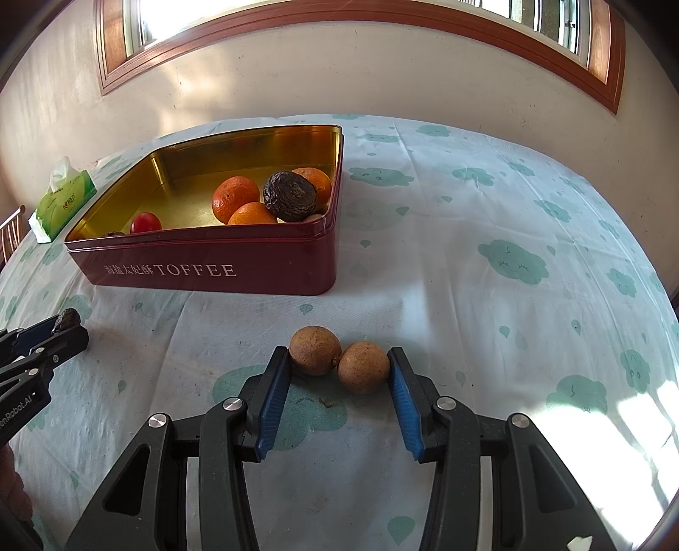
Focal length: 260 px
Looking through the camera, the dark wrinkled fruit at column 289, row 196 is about 15.6 centimetres away.
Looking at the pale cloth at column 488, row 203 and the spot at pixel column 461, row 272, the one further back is the pale cloth at column 488, row 203.
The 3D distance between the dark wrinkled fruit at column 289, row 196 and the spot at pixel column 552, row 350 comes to 19.9 centimetres.
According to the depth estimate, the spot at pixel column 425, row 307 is 14.5 centimetres from the camera.
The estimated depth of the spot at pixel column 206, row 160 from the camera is 25.4 centimetres.
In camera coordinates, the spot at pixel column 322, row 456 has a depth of 9.7 centimetres.
